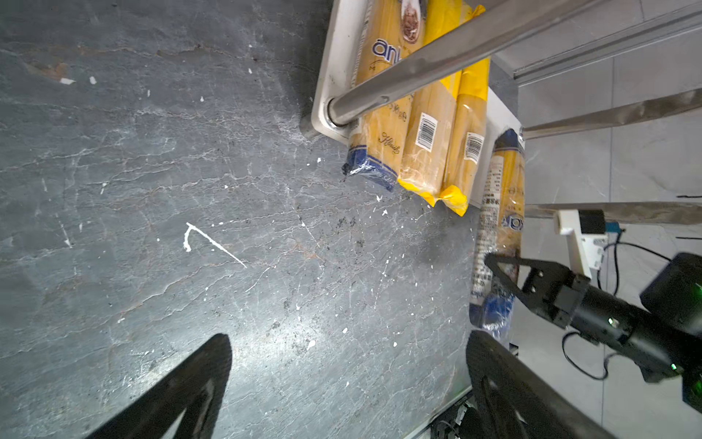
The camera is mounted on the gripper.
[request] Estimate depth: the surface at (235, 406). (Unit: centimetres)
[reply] Approximately 25.6 cm.
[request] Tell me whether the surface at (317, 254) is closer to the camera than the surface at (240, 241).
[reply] No.
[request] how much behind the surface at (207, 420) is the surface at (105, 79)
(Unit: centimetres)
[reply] Approximately 11.4 cm.
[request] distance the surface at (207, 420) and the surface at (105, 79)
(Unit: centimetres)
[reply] Approximately 24.6 cm.
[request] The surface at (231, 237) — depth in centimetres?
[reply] Approximately 25.1 cm.
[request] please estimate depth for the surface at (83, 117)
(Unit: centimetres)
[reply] Approximately 18.8 cm.
